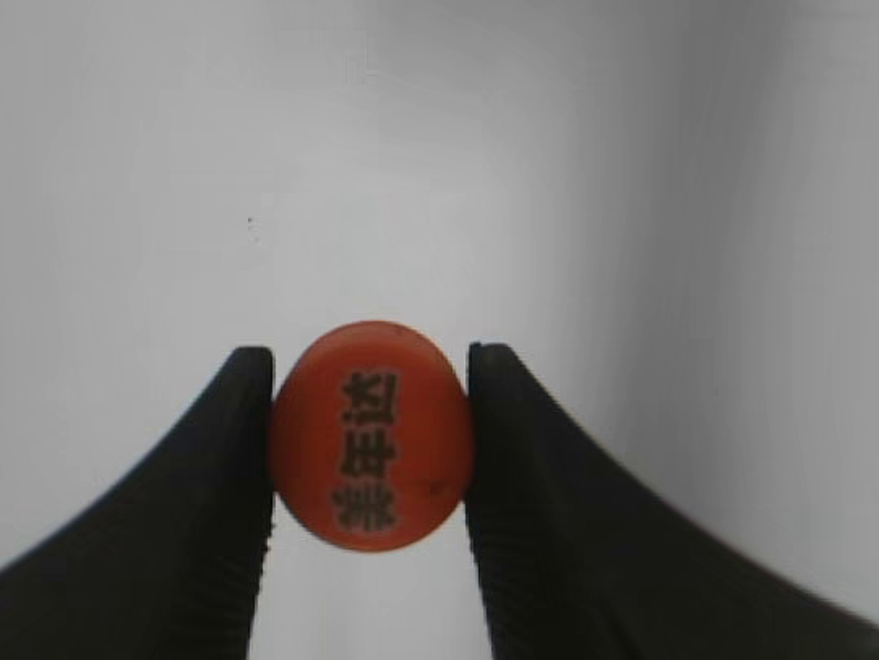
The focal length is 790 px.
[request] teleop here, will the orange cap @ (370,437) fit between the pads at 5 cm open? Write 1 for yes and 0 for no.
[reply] 1
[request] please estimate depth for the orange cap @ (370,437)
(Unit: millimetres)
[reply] It's roughly 100 mm from the lens.
